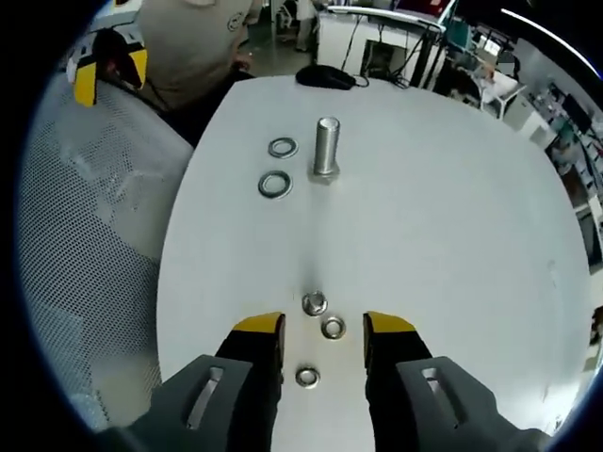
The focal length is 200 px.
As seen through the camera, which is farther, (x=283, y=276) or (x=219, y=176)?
(x=219, y=176)

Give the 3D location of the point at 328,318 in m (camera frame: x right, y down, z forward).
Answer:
(0.010, 0.073, 0.147)

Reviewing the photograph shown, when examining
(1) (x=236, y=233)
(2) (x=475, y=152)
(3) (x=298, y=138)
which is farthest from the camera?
(2) (x=475, y=152)

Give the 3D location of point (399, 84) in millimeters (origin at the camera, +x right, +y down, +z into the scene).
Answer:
(182, -309, 322)

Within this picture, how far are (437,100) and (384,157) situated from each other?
304 millimetres

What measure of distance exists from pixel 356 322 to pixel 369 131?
235 mm

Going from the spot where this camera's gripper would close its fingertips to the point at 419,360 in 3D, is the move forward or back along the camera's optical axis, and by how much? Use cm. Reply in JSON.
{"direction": "back", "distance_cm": 7.2}

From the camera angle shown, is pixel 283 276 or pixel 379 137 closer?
pixel 283 276

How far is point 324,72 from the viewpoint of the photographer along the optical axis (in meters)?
0.279

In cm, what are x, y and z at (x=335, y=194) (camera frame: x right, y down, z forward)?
(2.0, -3.3, 19.7)

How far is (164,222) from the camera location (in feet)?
0.666

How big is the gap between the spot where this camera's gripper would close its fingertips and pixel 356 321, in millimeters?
36

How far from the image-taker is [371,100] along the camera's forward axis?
28.8cm

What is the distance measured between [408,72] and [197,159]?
6.607ft

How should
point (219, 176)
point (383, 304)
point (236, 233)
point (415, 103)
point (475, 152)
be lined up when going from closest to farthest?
point (383, 304)
point (236, 233)
point (219, 176)
point (475, 152)
point (415, 103)

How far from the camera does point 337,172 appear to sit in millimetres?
197

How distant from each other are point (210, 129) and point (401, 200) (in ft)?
0.931

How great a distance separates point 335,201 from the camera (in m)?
0.194

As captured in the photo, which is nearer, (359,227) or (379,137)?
(359,227)

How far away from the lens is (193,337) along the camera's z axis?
0.133 metres

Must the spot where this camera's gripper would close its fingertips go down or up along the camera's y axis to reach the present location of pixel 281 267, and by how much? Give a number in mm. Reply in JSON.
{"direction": "up", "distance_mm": 21}

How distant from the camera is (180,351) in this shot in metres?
0.125

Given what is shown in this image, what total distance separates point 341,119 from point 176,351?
34.3 centimetres

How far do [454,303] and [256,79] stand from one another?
0.498 m

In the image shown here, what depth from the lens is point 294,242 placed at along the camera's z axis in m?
0.174

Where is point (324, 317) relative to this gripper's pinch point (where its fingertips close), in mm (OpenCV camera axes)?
(-4, 17, 20)

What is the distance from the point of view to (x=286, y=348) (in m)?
0.136
